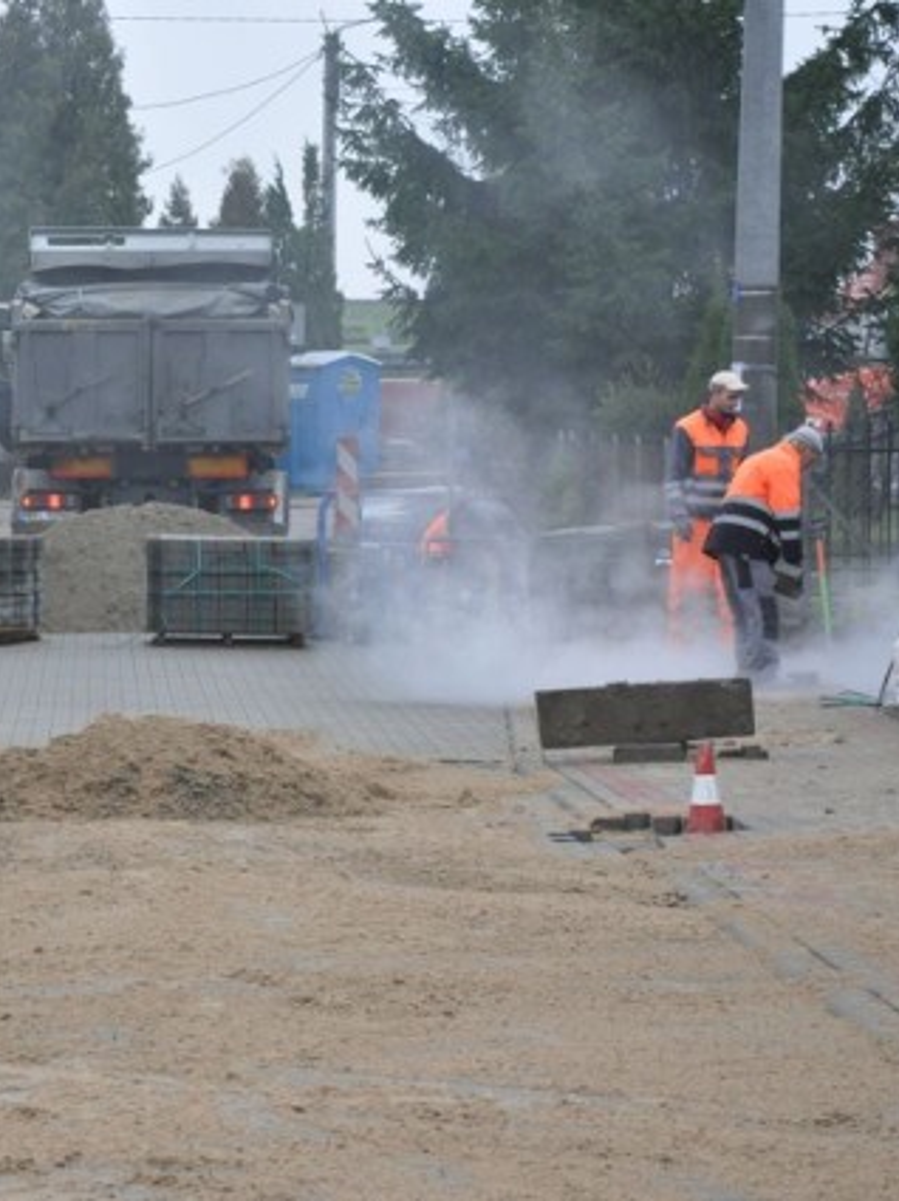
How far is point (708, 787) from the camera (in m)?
13.859
